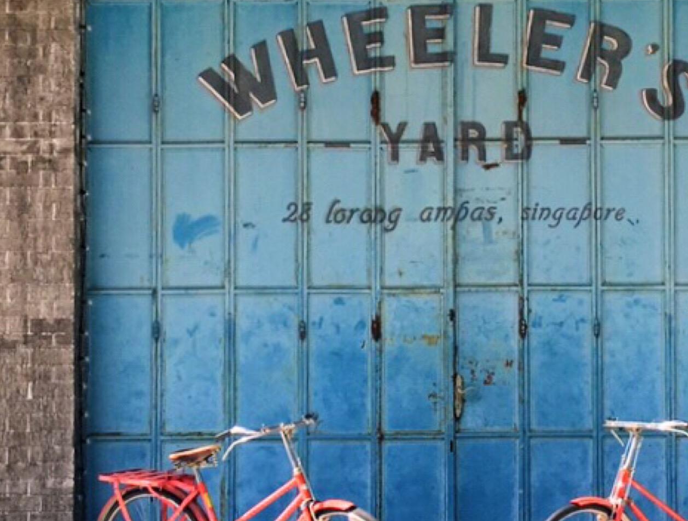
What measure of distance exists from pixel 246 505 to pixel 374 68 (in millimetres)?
2783

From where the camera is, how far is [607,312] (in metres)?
10.1

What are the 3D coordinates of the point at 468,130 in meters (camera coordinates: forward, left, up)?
(10.14, -0.77, 0.80)

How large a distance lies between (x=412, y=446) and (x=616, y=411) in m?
1.26

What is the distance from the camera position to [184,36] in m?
10.2

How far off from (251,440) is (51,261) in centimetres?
161

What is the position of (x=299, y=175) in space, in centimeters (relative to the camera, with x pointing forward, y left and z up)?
(1020, 27, 52)

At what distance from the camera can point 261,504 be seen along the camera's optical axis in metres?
9.04

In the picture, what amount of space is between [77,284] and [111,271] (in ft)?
0.81

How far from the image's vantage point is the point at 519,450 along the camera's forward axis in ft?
33.1

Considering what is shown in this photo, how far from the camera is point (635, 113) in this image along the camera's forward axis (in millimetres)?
10065

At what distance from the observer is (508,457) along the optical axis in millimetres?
10103

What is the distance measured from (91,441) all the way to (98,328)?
2.27 feet

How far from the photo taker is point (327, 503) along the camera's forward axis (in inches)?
345

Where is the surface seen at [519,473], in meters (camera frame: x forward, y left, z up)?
(10.10, -1.07, -1.30)

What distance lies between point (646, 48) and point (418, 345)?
2.30m

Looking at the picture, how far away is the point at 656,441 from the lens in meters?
10.0

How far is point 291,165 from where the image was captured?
10.2 meters
